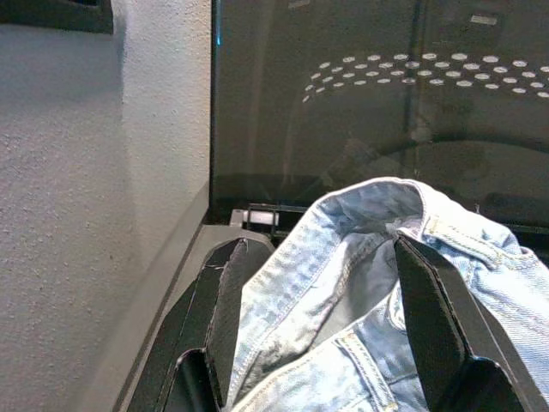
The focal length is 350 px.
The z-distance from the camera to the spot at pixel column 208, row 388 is 7.4 centimetres.
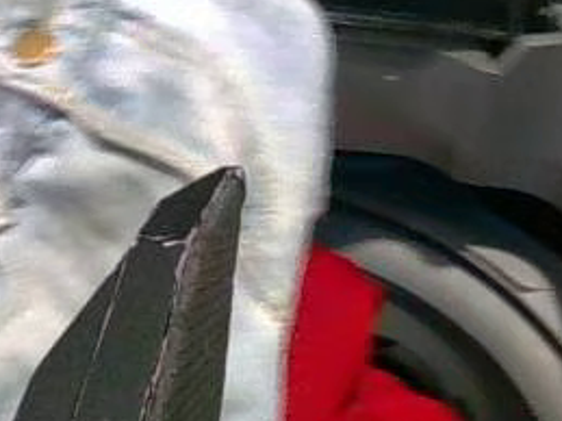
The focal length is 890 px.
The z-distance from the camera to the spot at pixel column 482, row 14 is 43.8 centimetres.
